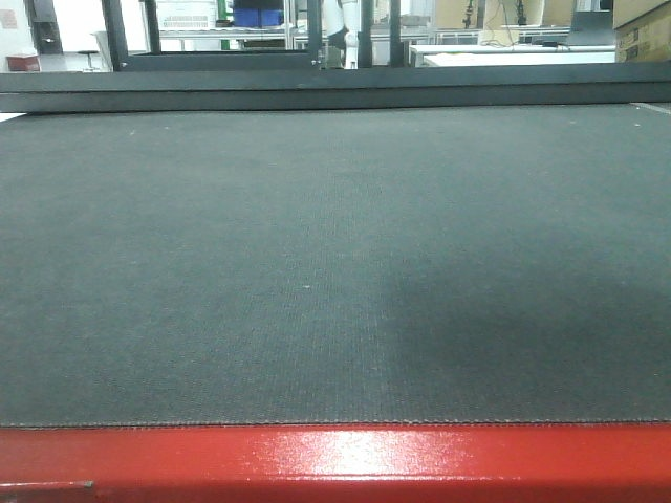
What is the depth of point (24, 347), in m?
0.324
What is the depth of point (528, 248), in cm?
43.7
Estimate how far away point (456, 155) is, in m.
0.722
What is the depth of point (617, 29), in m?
1.228
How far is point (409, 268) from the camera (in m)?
0.411
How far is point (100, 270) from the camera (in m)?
0.422
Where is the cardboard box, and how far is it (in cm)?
(641, 29), 110.0 cm
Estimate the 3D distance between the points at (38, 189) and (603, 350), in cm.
63.3
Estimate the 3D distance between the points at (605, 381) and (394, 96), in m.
0.873
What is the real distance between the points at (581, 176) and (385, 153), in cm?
26.2
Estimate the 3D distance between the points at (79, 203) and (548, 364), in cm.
50.7
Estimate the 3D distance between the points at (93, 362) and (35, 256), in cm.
19.1
